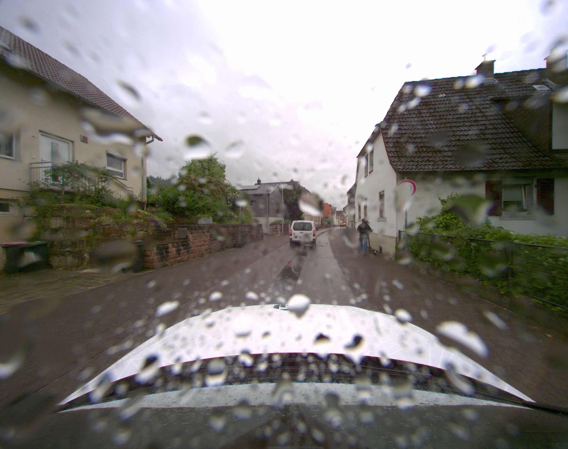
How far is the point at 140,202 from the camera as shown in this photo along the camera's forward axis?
12.2m

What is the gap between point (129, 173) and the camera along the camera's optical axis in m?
11.4

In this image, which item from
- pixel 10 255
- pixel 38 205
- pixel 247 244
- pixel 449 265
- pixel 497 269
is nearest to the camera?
pixel 497 269

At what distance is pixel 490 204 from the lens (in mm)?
7709

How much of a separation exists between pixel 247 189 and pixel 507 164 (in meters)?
25.5

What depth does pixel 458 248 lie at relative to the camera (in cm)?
483

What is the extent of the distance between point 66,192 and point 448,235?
531 inches

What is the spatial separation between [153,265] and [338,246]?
35.3 ft

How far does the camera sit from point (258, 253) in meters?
11.2

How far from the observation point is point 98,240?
24.7ft

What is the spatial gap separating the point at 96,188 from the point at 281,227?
1934 cm

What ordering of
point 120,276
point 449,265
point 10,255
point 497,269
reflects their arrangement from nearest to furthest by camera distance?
point 497,269 < point 449,265 < point 120,276 < point 10,255

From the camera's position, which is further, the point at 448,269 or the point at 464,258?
the point at 448,269

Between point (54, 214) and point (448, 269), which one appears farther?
point (54, 214)

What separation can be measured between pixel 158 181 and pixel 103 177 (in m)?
4.21

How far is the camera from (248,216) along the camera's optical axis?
18.5 meters

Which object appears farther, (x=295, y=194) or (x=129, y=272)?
(x=295, y=194)

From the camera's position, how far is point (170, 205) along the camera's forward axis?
1234 cm

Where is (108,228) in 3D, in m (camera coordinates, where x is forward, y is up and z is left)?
(7.67, -0.20, 6.49)

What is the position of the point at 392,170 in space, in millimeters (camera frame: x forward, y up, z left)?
(8665, 2130, -4257)

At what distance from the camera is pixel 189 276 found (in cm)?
628

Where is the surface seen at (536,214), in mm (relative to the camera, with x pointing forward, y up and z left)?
(7519, 305, -8800)

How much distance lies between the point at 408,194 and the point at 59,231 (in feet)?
38.3
